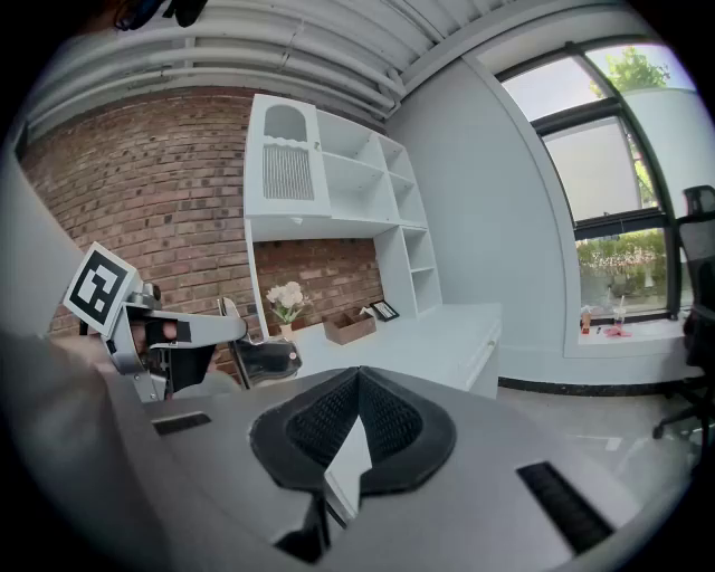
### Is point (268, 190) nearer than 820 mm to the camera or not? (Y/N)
Y.

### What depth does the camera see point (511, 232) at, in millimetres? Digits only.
843

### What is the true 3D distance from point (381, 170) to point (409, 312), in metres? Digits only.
0.815

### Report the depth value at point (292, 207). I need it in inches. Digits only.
20.5

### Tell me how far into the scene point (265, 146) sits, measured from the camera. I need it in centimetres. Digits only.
46.7

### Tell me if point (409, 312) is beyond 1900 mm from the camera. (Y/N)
N.

